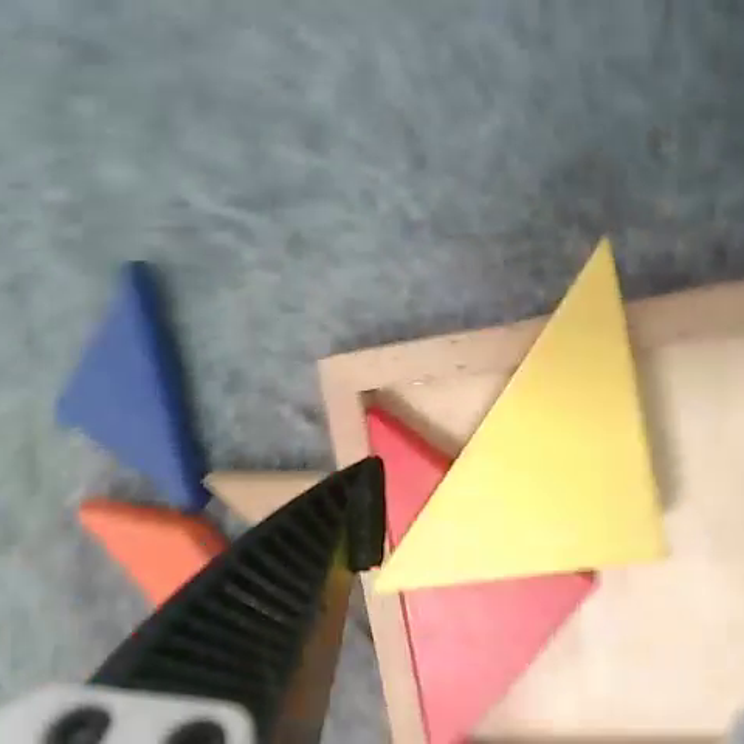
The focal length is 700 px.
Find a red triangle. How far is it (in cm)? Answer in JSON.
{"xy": [476, 634], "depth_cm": 17.4}
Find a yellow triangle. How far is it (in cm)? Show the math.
Location: (547, 492)
Endpoints: (488, 412), (662, 528)
Size in the image = √((662 - 488)² + (528 - 412)²) = 209 px
Physical size ≈ 4.6 cm
Depth = focal length × physical size / size in the image = 700 × 4.6 / 209 = 15.4 cm
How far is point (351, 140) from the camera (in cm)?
16.6
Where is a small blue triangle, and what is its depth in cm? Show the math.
Location: (124, 394)
Endpoints: (56, 412), (183, 381)
Size in the image = √((183 - 56)² + (412 - 381)²) = 131 px
Physical size ≈ 3.5 cm
Depth = focal length × physical size / size in the image = 700 × 3.5 / 131 = 18.7 cm
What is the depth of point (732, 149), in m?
0.15
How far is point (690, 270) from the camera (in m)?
0.15
